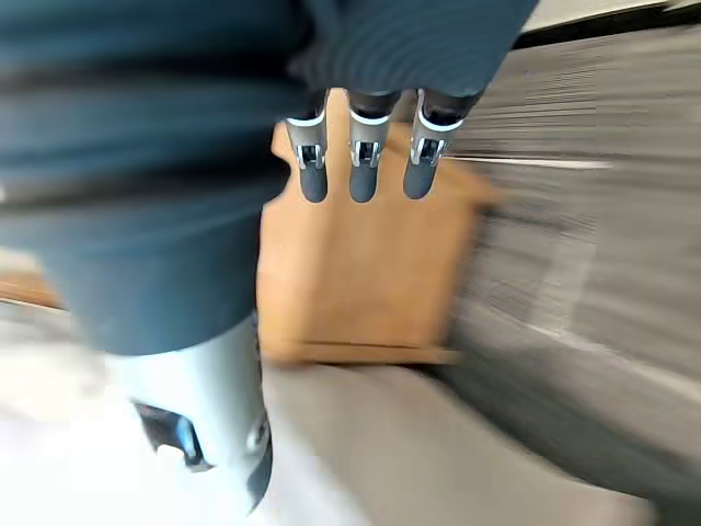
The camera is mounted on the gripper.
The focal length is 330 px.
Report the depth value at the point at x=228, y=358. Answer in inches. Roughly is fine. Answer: 4 in
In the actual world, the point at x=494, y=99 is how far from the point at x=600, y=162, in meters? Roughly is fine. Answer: 0.25 m
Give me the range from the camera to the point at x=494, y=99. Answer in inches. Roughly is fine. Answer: 26 in
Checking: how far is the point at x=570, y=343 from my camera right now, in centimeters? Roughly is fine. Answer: 51 cm
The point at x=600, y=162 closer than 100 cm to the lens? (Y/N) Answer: Y
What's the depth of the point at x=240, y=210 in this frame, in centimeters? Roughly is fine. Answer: 6 cm
